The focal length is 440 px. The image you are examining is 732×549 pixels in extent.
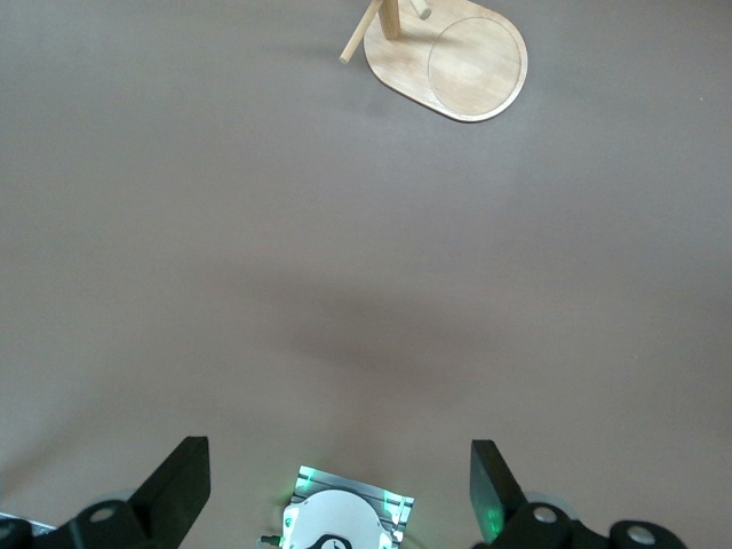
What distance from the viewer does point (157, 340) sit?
2.334 feet

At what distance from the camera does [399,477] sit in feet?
2.364

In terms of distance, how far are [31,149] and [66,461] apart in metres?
0.536

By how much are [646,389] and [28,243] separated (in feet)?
3.201

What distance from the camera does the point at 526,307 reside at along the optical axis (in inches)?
25.05

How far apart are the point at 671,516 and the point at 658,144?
1.850ft

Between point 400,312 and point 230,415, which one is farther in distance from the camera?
point 230,415

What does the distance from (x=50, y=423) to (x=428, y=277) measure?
704 mm

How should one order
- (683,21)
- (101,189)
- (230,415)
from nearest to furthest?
(683,21) < (101,189) < (230,415)

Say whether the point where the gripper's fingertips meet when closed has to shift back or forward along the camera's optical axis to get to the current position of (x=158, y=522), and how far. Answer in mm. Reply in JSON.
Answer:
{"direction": "back", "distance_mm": 49}

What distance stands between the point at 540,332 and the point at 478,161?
26.0cm

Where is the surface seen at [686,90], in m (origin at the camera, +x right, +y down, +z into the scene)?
(0.400, -0.238, 0.554)

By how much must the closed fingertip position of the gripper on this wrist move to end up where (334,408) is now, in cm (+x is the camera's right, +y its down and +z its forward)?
(-4.5, 14.4, 54.1)

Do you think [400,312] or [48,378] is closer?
[400,312]

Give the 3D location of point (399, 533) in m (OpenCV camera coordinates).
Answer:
(0.051, 0.430, 0.745)

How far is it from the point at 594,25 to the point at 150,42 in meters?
0.589

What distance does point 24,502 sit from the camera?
0.813 metres

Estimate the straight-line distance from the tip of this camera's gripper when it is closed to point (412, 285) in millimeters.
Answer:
491

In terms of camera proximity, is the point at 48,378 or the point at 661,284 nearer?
the point at 661,284

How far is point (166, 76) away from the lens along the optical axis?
0.618m

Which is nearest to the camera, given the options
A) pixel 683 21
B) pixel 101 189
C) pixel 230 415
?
pixel 683 21

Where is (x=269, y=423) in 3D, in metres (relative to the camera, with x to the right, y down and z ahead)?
(-0.164, 0.236, 0.724)

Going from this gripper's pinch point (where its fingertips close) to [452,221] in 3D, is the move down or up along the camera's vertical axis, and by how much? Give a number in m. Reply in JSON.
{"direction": "up", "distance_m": 0.144}

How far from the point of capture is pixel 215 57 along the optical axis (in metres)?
0.606

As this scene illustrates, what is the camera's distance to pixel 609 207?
0.595m

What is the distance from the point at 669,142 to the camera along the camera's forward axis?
0.569m

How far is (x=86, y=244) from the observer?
2.255 ft
